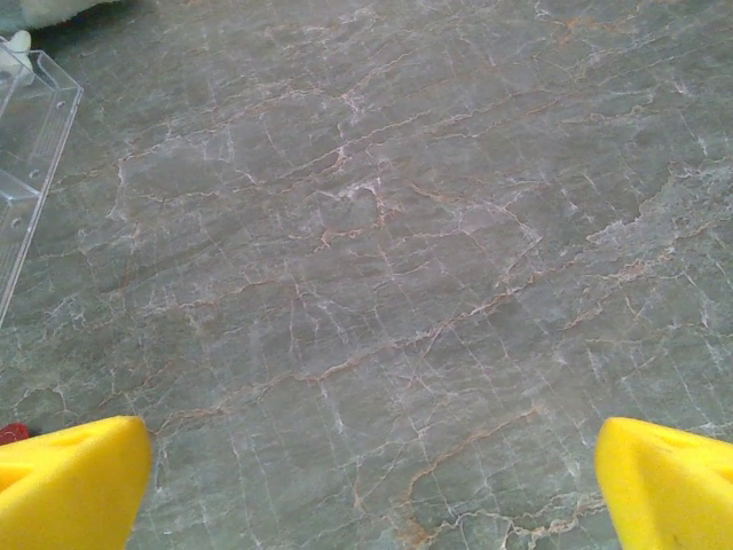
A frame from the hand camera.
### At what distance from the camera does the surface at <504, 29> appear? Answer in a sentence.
The range from the camera to the surface at <504, 29> is 29.2 centimetres.

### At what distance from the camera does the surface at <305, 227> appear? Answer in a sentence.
The range from the camera to the surface at <305, 227> is 23.6 centimetres.

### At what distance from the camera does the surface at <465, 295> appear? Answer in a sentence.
The range from the camera to the surface at <465, 295> is 20.8 centimetres.

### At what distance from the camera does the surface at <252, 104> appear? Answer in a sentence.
The range from the camera to the surface at <252, 104> is 28.6 centimetres.

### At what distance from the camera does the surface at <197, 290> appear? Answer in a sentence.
The range from the camera to the surface at <197, 290> is 22.7 centimetres.

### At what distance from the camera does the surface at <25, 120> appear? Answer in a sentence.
The range from the camera to the surface at <25, 120> is 30.8 centimetres.

